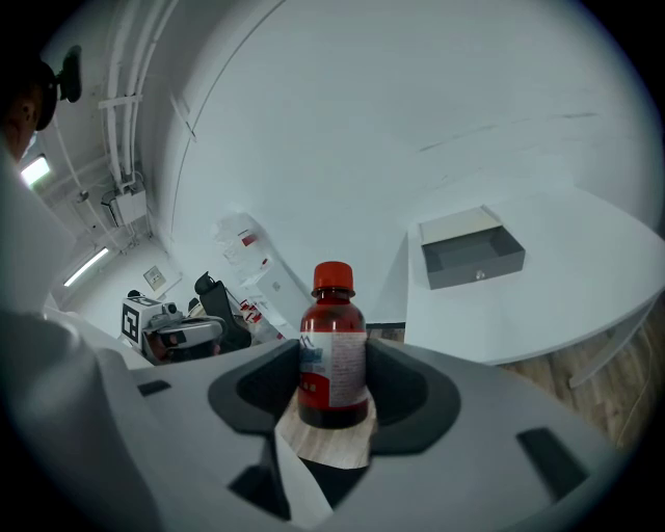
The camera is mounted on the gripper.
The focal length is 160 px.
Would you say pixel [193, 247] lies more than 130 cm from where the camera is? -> Yes
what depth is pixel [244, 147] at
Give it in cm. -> 69.8 cm
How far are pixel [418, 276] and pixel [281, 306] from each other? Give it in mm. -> 897 mm
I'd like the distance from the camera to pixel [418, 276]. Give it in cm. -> 39.8 cm
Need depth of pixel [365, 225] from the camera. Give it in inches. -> 28.9 in
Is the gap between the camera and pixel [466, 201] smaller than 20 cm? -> No
